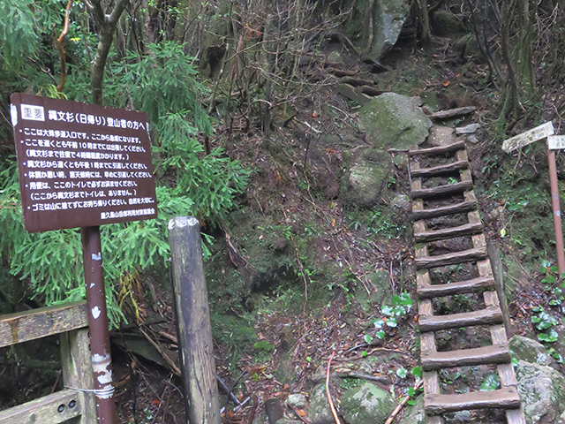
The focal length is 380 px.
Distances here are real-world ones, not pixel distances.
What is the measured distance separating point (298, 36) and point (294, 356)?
4956 millimetres

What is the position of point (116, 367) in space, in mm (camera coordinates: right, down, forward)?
(-1924, 1801, 4383)

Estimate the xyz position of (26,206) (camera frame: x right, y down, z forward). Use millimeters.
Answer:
(-1089, -24, 1615)

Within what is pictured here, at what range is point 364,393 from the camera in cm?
364

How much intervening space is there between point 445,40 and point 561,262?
8.20 metres

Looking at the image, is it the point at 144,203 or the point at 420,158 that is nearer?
the point at 144,203

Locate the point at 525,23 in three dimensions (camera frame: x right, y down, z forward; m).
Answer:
(3.51, -2.72, 5.47)

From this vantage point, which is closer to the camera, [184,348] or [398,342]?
[184,348]

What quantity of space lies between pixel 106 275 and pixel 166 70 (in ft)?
6.51

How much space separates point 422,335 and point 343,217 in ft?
8.28

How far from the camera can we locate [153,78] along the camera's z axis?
3.62 metres

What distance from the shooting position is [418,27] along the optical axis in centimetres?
1034

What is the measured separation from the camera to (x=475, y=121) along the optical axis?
728 cm

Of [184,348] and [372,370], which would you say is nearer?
[184,348]

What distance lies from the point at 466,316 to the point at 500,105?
4300mm

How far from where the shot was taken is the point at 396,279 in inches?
190

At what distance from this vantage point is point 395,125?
23.7 feet

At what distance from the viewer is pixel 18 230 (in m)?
2.78

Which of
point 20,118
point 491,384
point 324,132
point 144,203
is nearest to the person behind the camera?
point 20,118

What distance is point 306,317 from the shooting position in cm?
473

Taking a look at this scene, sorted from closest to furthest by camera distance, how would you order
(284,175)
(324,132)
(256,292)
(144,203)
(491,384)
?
1. (144,203)
2. (491,384)
3. (256,292)
4. (284,175)
5. (324,132)

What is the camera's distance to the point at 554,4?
680 centimetres

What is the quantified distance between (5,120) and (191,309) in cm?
249
